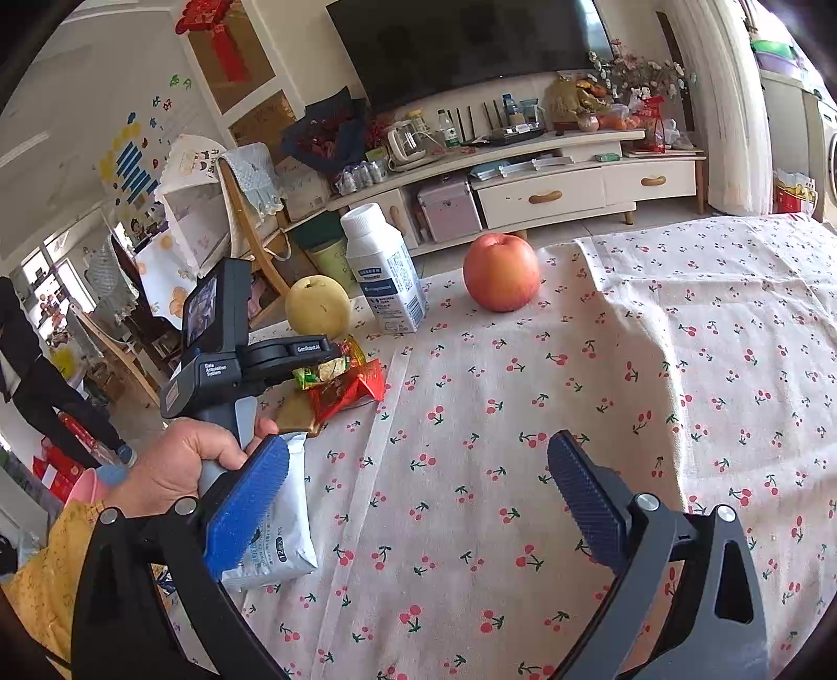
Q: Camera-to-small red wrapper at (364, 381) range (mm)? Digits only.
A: 270
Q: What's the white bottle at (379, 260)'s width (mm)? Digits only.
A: 56
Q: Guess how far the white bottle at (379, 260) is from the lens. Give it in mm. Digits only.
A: 287
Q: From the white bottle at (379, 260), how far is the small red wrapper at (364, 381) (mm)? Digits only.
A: 110
